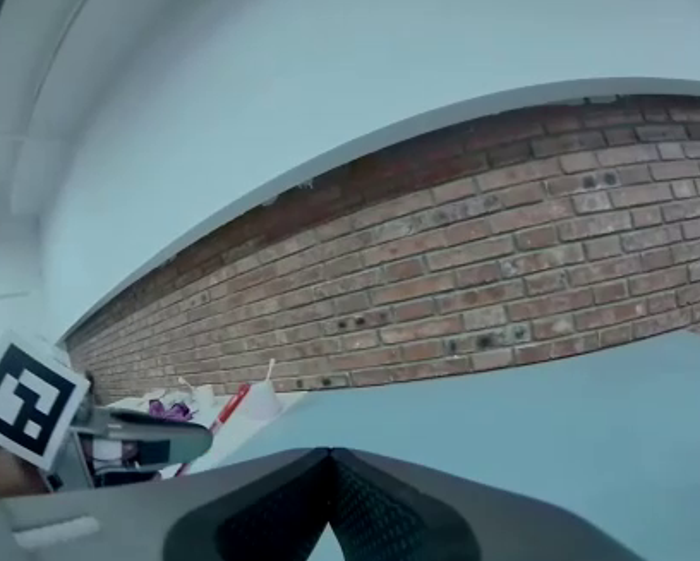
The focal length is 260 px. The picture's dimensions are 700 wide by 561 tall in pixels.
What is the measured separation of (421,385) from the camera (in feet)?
2.148

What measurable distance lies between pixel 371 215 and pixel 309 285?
0.283 metres

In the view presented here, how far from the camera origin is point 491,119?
62.2 cm

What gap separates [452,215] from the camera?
66.6cm

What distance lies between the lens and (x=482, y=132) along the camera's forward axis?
632 millimetres

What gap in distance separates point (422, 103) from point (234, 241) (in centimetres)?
74.4

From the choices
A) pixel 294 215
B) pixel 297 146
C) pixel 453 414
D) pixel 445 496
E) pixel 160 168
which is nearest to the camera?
pixel 445 496

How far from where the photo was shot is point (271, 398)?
650 millimetres

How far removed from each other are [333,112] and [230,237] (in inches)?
22.34

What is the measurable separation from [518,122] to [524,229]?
292 millimetres

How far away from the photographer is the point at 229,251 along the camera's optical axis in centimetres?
92.9

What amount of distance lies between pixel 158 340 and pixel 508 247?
1.543m

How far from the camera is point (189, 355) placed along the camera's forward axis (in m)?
1.035

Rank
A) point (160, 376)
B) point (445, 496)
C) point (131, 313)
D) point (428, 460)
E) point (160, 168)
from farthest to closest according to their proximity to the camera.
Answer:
point (131, 313) → point (160, 376) → point (160, 168) → point (428, 460) → point (445, 496)

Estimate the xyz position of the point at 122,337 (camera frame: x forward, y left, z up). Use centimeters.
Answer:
(130.2, 146.9, -31.6)

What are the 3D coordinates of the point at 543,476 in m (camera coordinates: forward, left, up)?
(0.229, -0.250, -0.232)

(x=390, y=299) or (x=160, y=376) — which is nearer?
(x=390, y=299)

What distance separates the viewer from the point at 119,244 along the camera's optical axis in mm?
1042

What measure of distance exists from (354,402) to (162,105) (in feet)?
4.657

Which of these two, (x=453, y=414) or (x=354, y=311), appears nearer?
(x=453, y=414)

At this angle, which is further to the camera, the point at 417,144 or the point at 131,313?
the point at 131,313

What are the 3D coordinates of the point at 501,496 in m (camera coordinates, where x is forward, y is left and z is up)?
(0.056, -0.048, -0.062)

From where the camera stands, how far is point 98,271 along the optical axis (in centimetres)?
116.2
